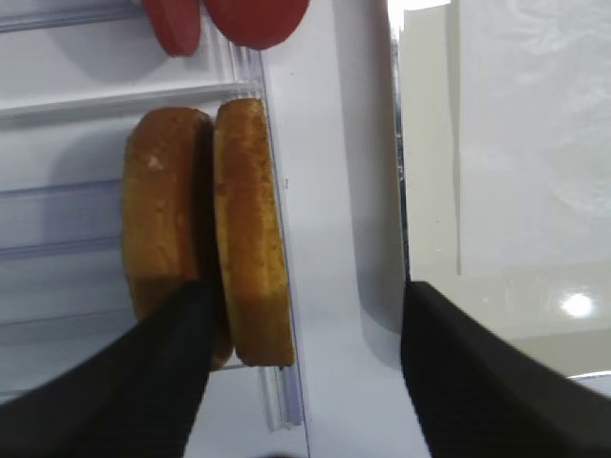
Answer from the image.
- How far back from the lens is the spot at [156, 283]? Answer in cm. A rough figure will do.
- 13 centimetres
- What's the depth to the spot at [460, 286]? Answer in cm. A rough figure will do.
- 25 centimetres
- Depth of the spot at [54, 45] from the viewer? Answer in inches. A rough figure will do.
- 8 inches
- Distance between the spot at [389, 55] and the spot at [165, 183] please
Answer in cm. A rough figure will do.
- 13 centimetres
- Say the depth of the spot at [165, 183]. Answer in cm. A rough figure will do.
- 13 centimetres
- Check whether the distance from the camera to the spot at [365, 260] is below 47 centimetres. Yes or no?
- yes
